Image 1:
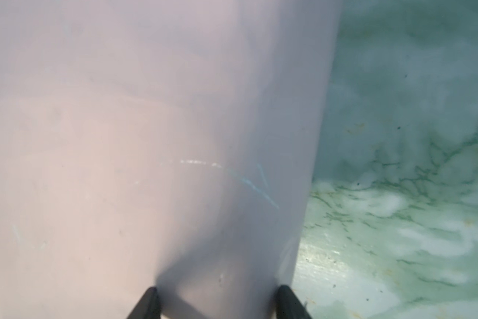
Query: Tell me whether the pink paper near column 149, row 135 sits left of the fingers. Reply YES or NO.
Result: YES
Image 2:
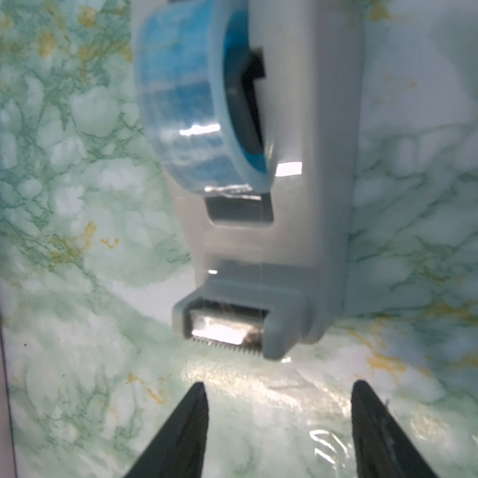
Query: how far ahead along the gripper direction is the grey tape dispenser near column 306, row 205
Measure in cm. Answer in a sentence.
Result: The fingertips would draw even with the grey tape dispenser near column 306, row 205 after a forward move of 1.0 centimetres.
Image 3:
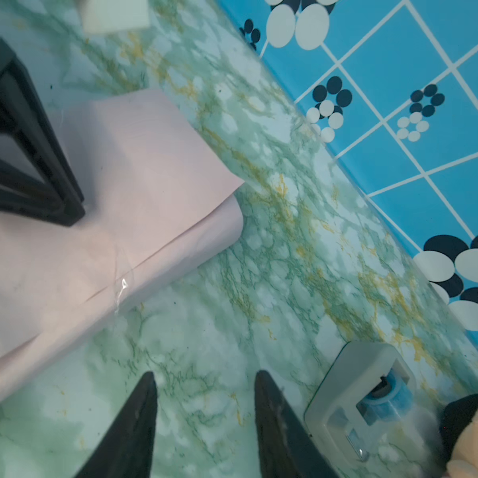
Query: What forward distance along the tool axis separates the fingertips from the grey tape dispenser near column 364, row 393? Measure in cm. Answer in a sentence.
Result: Along the tool axis, the grey tape dispenser near column 364, row 393 sits beyond the tool tip by 10.3 centimetres.
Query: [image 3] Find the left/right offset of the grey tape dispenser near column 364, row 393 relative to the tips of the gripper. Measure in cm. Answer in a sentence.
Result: The off-center distance of the grey tape dispenser near column 364, row 393 from the gripper centerline is 15.7 centimetres to the right.
